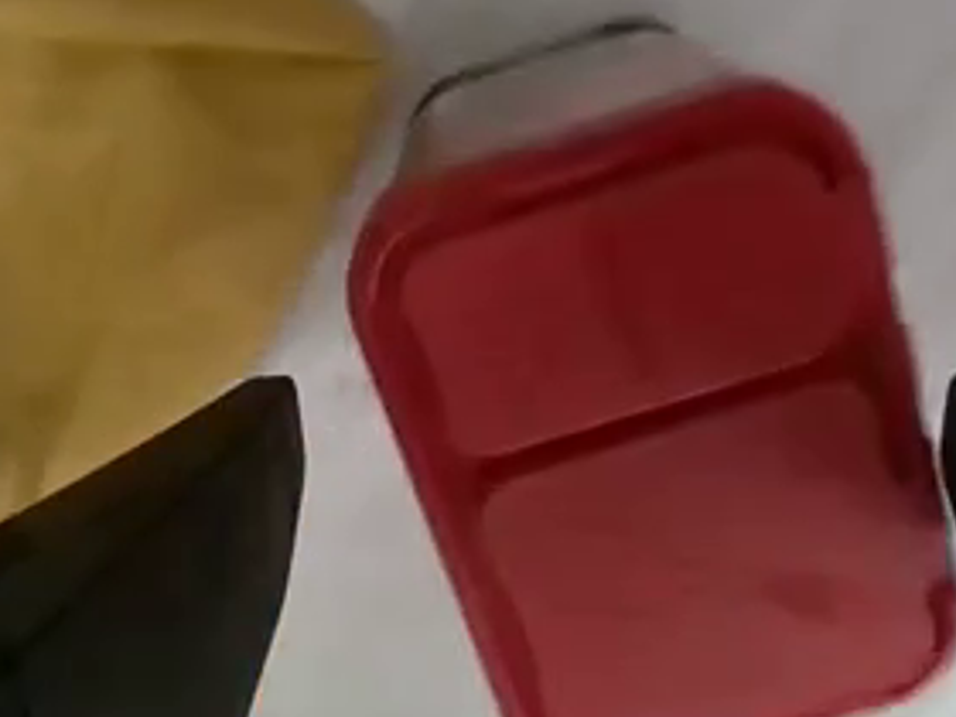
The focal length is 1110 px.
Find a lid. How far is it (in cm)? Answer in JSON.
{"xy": [650, 418], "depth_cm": 10.4}
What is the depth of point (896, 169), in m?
0.185
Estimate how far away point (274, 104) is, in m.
0.163
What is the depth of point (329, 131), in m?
0.164
